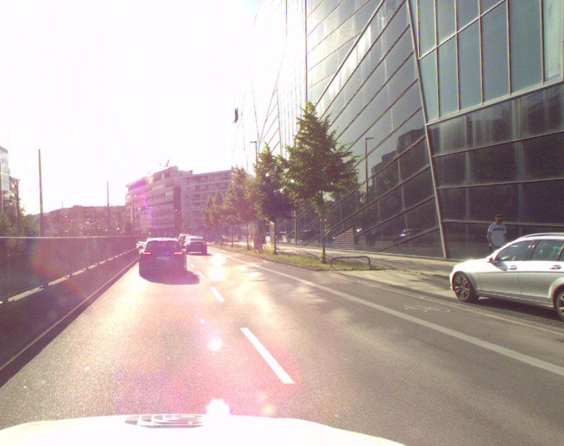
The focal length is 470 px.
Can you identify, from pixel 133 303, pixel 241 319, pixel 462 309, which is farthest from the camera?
pixel 462 309

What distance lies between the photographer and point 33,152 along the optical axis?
121 ft

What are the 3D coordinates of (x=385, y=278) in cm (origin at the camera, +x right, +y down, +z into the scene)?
(283, 166, 1529)

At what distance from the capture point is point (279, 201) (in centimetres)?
3133

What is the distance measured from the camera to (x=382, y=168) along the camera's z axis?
27.1m

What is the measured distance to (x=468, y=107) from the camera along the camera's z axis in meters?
20.4

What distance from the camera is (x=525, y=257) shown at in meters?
9.95

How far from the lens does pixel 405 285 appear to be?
44.8 feet

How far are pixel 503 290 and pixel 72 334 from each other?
8.26 meters

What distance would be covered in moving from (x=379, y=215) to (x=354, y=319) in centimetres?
2000

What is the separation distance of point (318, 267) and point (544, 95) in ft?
29.4

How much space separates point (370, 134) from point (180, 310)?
2195 centimetres

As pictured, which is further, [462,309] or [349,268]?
[349,268]

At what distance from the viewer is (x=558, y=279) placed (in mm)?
9155

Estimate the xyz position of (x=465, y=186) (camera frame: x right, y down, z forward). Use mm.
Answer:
(6606, -1330, 20692)

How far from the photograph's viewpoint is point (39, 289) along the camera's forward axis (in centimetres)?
752

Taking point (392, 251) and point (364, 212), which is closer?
point (392, 251)

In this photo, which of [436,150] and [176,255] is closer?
[176,255]

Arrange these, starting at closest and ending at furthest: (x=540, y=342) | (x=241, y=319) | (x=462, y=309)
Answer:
(x=540, y=342)
(x=241, y=319)
(x=462, y=309)

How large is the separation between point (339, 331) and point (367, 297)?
3.94 m

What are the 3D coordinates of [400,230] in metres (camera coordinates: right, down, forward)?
(5.39, 0.44, 25.62)

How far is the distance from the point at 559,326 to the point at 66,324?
7.69 m

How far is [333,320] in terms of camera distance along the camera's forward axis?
822 centimetres
